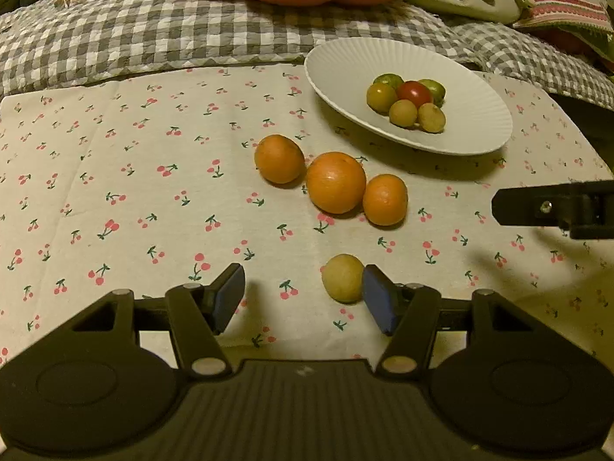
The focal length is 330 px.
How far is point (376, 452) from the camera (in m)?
0.039
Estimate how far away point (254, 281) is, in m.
0.184
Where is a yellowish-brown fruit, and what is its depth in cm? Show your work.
Pixel: (280, 160)
Endpoints: (266, 137), (291, 181)
Size in pixels = √((291 - 266)² + (181 - 137)²) = 51 px
Actual size ≈ 3.5 cm
Distance = focal length × actual size / size in pixels = 330 × 3.5 / 51 = 22.6 cm
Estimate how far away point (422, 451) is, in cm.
3.7
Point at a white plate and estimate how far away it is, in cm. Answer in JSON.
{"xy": [340, 68], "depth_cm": 32.0}
